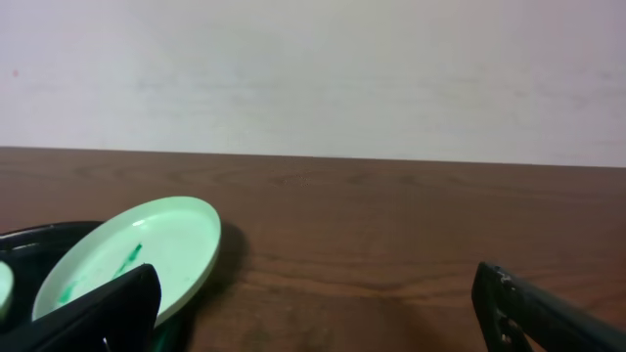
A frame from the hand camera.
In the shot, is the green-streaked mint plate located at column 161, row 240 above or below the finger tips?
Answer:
above
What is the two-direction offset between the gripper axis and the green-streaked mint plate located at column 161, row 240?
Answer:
17.2 cm to the left, 14.9 cm down
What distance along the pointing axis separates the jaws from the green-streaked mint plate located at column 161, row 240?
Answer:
22.7 cm
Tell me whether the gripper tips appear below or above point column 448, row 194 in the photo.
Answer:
below
